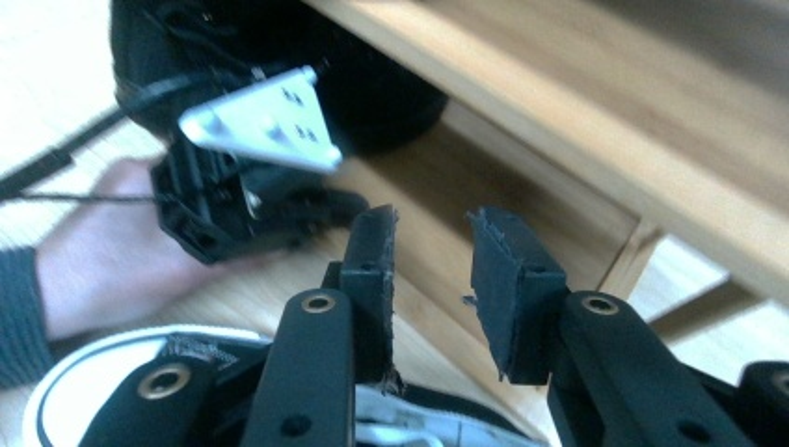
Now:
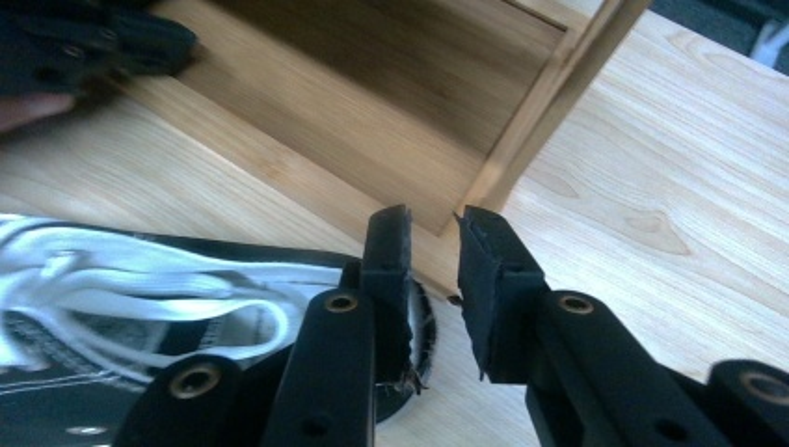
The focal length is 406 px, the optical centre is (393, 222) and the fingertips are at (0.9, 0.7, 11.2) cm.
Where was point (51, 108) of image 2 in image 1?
[276, 255]
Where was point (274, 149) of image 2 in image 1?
[416, 298]
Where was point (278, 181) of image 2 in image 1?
[418, 324]
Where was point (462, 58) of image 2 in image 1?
[554, 234]
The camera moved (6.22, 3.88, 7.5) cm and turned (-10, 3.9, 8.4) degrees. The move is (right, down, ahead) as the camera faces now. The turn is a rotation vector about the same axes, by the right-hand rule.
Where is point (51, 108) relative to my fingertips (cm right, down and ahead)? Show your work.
Same point in image 1: (276, 255)
Lens distortion: small
With the camera's turn undone = (276, 255) rotated by (10, -3.9, -8.4) degrees = (247, 203)
Parallax in x = 247 - 51 = 196 px
Pixels from centre = 247 - 393 = -146 px
Depth = (focal length × move right - pixels from centre × move ahead) / parallax = (406 × 6.22 - (-146) × 7.5) / 196 = (2525.32 - (-1095)) / 196 = 3620.32 / 196 = 18.5 cm
Right of the camera ≈ -15.8 cm
Down from the camera ≈ -5.2 cm
From the fingertips = (right, down, depth) - fingertips = (-15.8, -5.2, 18.5) - (0.9, 0.7, 11.2) = (-16.7, -5.9, 7.3) cm
Between the fingers? no
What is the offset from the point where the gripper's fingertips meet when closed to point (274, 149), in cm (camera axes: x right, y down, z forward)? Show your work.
Same point in image 1: (416, 298)
Lens distortion: small
With the camera's turn undone = (416, 298) rotated by (10, -3.9, -8.4) degrees = (394, 224)
Parallax in x = 394 - 274 = 120 px
Pixels from centre = 394 - 393 = 1 px
Depth = (focal length × move right - pixels from centre × move ahead) / parallax = (406 × 6.22 - 1 × 7.5) / 120 = (2525.32 - 7.5) / 120 = 2517.82 / 120 = 21.0 cm
Right of the camera = (x - centre x) × depth / focal length = (274 - 393) × 21.0 / 406 = -6.2 cm
Down from the camera = (y - centre y) × depth / focal length = (149 - 222) × 21.0 / 406 = -3.8 cm
From the fingertips = (right, down, depth) - fingertips = (-6.2, -3.8, 21.0) - (0.9, 0.7, 11.2) = (-7.1, -4.5, 9.8) cm
Between the fingers? no
